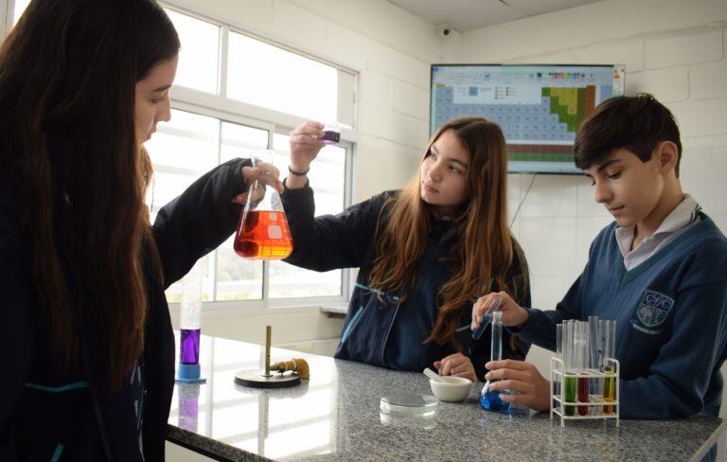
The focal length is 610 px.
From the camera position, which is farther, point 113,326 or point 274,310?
point 274,310

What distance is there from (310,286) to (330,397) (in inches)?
91.9

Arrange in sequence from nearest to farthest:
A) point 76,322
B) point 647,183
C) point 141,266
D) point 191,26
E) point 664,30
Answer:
point 76,322 < point 141,266 < point 647,183 < point 191,26 < point 664,30

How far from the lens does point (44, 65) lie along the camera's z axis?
74 centimetres

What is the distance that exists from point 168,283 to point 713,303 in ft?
3.20

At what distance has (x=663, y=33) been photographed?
336cm

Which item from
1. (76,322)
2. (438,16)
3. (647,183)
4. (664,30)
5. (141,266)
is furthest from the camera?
(438,16)

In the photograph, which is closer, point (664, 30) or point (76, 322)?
point (76, 322)

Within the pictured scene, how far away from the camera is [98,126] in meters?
0.76

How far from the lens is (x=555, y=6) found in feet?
12.1

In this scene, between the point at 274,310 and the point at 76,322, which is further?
the point at 274,310

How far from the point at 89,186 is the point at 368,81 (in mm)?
3048

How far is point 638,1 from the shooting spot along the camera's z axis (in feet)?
11.3

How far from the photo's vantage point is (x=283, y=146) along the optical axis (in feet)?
10.7

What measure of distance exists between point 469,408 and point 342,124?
2.63 meters

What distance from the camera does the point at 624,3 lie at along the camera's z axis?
3.51 m

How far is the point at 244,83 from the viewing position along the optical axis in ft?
10.1

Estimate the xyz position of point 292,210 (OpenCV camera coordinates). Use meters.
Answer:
(-0.18, -0.05, 1.53)

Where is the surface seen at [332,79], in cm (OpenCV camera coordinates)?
(-18, -88, 353)

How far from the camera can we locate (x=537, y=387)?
1.07 metres

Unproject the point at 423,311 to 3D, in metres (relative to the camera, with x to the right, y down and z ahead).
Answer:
(0.15, 0.20, 1.50)

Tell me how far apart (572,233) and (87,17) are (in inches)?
128

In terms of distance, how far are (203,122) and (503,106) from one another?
5.64ft
